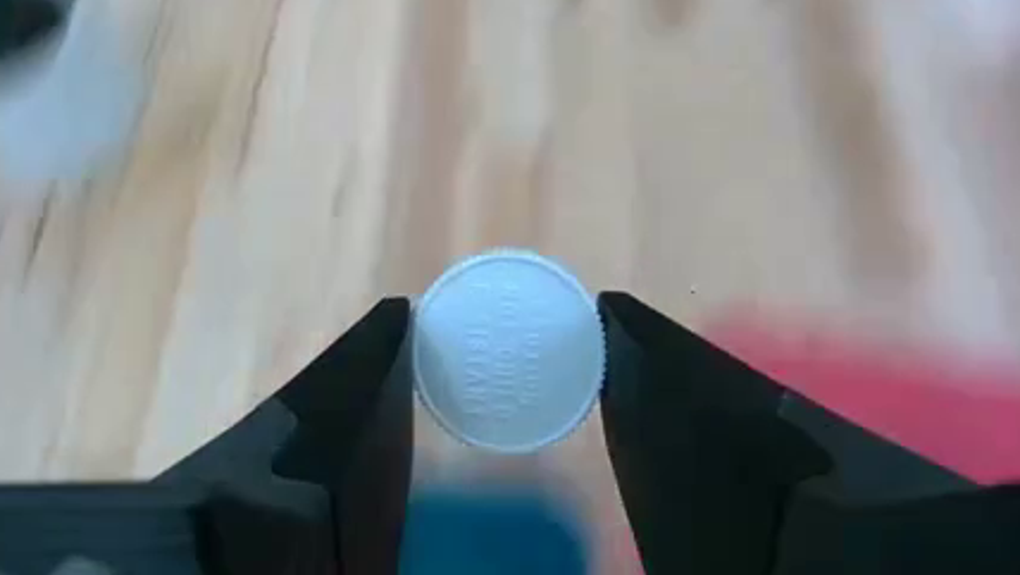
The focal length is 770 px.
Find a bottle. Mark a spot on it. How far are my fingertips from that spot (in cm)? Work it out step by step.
Where the fingertips would meet: at (503, 331), depth ≈ 11.0 cm
Bottle: at (506, 351), depth ≈ 10.2 cm
Ahead = object depth - fingertip depth = 10.2 - 11.0 = -0.8 cm
Right of the fingertips ≈ 0.0 cm
Down from the fingertips ≈ 0.2 cm
Straight-line distance = sqrt(ahead^2 + right^2 + down^2) = sqrt((-0.8)^2 + 0.0^2 + 0.2^2) = 0.8 cm
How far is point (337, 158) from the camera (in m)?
0.408
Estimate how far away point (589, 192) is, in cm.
39.1
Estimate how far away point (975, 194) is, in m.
0.379
